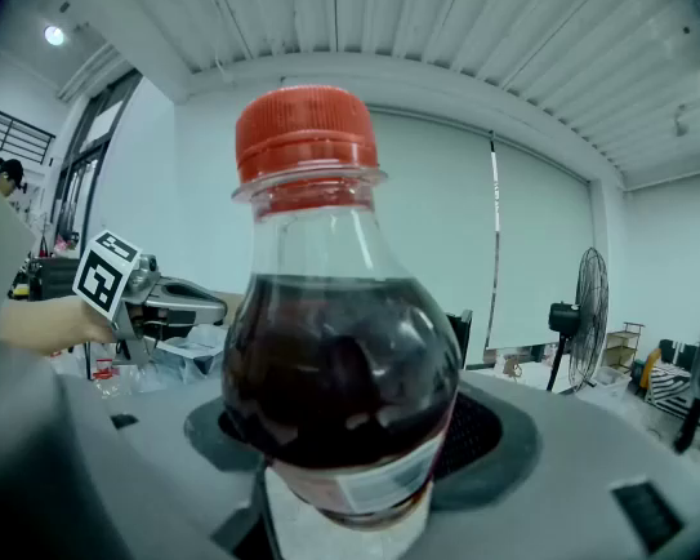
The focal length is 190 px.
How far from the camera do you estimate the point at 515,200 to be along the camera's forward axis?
50.13 inches

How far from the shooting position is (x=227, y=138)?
3.482ft

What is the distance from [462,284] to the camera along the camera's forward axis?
1.341m

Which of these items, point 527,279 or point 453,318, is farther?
point 527,279

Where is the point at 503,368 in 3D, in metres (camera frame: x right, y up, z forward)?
(1.297, -0.783, 1.329)

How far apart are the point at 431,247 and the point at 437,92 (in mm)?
1186

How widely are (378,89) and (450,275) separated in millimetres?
1494

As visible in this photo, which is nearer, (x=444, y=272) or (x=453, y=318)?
(x=453, y=318)

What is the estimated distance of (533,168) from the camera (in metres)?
1.237

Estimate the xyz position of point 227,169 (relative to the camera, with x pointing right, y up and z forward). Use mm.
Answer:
(-839, 729, 1086)

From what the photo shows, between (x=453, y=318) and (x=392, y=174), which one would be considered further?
(x=392, y=174)

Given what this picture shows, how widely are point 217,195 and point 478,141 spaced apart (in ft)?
6.875

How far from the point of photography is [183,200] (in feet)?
3.610

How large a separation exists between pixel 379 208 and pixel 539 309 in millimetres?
1743

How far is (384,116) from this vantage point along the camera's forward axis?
4.013ft

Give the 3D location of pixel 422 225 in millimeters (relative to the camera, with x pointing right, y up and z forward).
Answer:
(516, 390, 1302)

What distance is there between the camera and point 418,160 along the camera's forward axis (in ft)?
4.125

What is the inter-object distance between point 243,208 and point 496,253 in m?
1.893

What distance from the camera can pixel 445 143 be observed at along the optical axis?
1.240 m

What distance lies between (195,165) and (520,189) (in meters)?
2.652

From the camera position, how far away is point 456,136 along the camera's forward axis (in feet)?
4.038
